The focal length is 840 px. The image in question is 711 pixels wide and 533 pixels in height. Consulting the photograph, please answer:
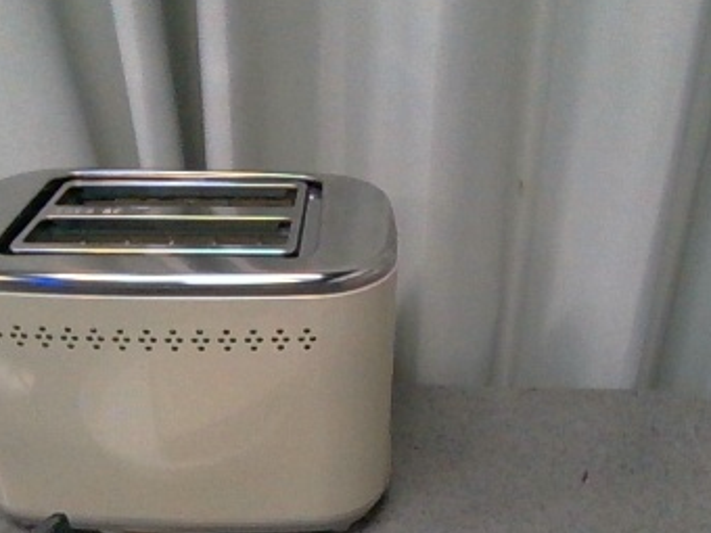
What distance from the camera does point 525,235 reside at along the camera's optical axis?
2.124 feet

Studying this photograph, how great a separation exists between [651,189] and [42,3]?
1.392 ft

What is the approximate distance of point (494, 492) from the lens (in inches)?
20.98

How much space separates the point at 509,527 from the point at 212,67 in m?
0.360

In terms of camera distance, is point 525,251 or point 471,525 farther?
point 525,251

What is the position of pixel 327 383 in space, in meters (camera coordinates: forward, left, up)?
(0.434, 0.015, -0.062)

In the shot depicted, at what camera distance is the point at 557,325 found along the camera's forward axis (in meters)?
0.663

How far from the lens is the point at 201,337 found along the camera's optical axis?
418 mm

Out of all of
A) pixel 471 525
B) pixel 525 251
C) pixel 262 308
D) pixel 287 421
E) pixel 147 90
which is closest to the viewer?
pixel 262 308

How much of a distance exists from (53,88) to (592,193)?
0.382 meters

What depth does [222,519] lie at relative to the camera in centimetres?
47.0

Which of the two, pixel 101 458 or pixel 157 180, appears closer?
pixel 101 458

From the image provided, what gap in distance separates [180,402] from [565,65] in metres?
0.353

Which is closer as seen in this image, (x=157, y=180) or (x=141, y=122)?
(x=157, y=180)

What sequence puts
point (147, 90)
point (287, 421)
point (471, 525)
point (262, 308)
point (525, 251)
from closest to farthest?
point (262, 308)
point (287, 421)
point (471, 525)
point (147, 90)
point (525, 251)

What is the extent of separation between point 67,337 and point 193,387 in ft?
0.225

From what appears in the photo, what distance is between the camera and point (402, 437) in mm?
589

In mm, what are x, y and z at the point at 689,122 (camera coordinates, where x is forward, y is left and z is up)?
(569, -221, 95)

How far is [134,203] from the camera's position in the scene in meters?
0.498

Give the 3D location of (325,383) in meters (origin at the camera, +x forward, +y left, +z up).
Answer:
(0.434, 0.016, -0.062)

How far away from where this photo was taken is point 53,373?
429mm

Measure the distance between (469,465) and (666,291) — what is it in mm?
210

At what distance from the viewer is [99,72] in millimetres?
594
